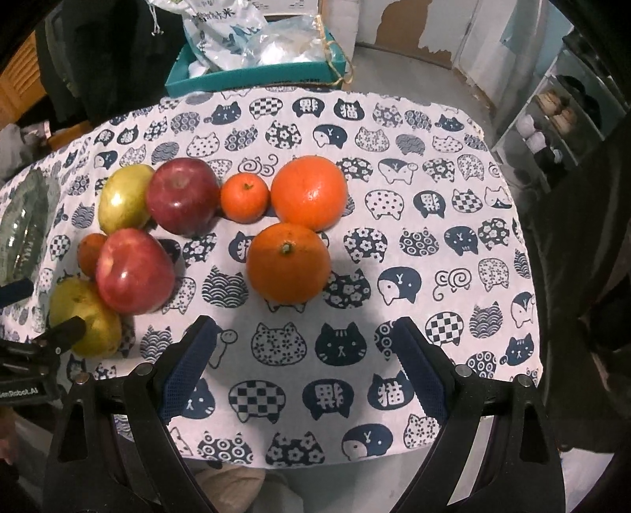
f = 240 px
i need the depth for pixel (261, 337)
0.180m

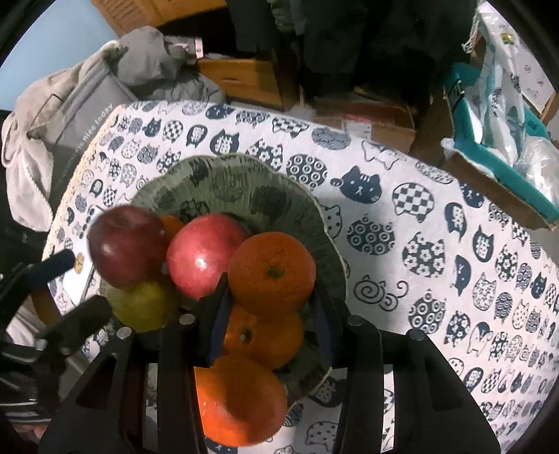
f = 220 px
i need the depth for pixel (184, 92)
0.592m

